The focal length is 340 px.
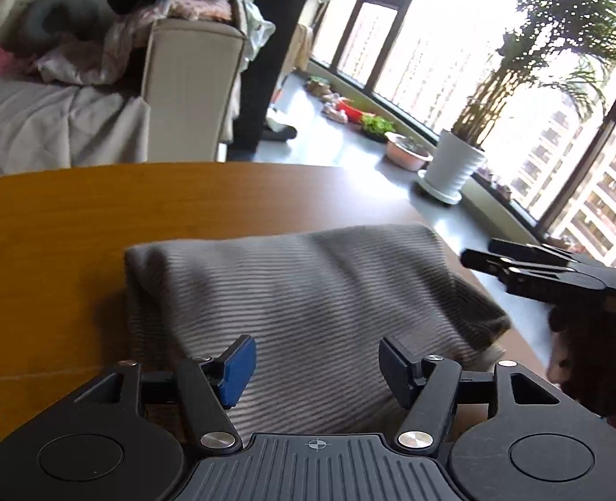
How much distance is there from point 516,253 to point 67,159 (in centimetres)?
92.0

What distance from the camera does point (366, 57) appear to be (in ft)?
9.572

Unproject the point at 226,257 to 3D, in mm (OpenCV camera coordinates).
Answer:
(-59, 5, 239)

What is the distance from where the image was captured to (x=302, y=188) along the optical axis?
44.1 centimetres

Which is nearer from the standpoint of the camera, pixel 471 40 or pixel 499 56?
pixel 499 56

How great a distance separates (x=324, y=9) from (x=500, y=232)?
10.911ft

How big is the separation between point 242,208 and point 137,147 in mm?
556

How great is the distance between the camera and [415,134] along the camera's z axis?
241.4 centimetres

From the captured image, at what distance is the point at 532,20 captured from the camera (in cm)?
127.8

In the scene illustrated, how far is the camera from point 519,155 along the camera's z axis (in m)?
1.773

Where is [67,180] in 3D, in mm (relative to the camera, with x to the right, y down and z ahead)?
(-274, -81, 304)

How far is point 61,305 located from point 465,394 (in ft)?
0.869

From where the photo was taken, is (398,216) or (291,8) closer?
(398,216)

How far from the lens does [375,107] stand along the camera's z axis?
2.727 m

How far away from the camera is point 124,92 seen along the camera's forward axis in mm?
682

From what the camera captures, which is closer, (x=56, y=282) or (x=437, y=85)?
(x=56, y=282)

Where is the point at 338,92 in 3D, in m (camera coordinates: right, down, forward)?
(0.293, -1.577, 3.092)

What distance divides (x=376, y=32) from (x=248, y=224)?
3.259 meters

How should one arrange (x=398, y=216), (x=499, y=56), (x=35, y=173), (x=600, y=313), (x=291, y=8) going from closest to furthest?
(x=600, y=313) → (x=35, y=173) → (x=398, y=216) → (x=291, y=8) → (x=499, y=56)

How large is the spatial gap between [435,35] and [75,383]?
2982 mm

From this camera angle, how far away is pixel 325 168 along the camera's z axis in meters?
0.508

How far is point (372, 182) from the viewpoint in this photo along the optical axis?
0.532 metres

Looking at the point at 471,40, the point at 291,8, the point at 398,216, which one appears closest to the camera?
the point at 398,216
